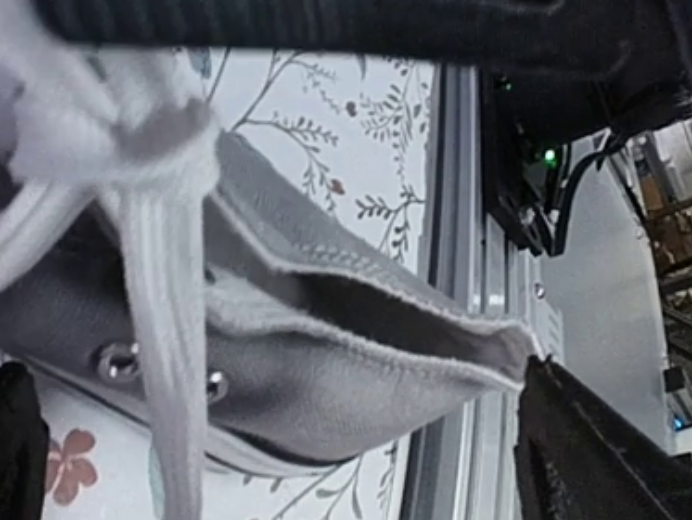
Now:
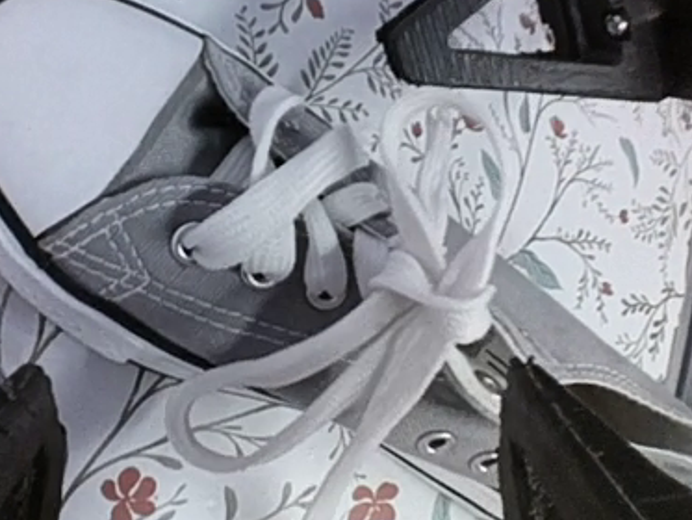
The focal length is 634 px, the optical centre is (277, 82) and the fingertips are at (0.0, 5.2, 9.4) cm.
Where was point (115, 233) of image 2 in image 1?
out of view
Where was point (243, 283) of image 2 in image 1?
out of view
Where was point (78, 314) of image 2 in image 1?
out of view
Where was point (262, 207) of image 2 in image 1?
out of view
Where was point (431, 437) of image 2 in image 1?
[110, 353]
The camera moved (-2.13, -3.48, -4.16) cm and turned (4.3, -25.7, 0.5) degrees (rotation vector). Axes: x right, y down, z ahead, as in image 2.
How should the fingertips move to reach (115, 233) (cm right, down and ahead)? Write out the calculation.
Same point in image 1: out of view, so can't triangulate
Depth by eye ≈ 12.6 cm
Right of the camera ≈ -3.4 cm
Down from the camera ≈ 3.1 cm
Offset = (right, down, depth) − fingertips = (-3.4, 3.1, 12.6) − (0.0, 5.2, 9.4) = (-3.4, -2.1, 3.2) cm
Between the fingers? no
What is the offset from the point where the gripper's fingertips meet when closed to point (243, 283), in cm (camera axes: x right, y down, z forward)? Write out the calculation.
Same point in image 1: out of view, so can't triangulate
Depth by eye ≈ 13.3 cm
Right of the camera ≈ -0.7 cm
Down from the camera ≈ 4.4 cm
Offset = (right, down, depth) − fingertips = (-0.7, 4.4, 13.3) − (0.0, 5.2, 9.4) = (-0.7, -0.8, 3.9) cm
Between the fingers? no
